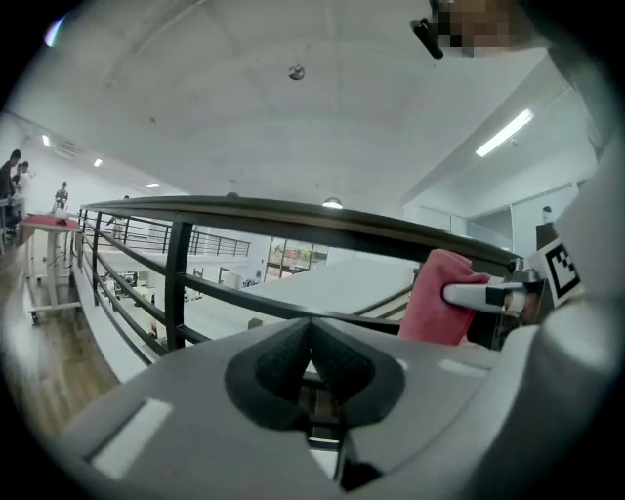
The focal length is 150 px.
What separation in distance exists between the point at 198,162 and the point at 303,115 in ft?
10.731

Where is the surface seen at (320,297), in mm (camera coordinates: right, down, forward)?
(123, 553, 1635)

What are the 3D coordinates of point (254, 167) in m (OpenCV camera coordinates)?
(-1.684, -2.474, 4.019)

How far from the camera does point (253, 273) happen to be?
7.490 meters

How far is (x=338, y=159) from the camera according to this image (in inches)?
129.83

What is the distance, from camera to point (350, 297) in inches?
62.69

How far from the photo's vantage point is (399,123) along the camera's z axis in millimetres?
1847

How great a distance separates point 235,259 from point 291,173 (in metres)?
4.601

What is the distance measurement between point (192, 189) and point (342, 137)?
175.87 inches

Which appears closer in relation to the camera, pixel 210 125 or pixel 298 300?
pixel 298 300

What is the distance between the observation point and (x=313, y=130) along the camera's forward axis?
8.223ft

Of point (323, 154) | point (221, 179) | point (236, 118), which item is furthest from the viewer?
point (221, 179)

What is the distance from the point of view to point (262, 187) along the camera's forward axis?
499.1cm

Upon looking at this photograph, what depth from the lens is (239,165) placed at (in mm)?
3877

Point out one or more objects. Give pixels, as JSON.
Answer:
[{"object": "cloth", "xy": [438, 299]}, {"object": "handrail", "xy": [292, 213]}]

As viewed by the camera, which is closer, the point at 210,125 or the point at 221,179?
the point at 210,125

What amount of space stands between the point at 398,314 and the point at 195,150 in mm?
5607

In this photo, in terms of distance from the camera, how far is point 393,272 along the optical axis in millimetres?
1564
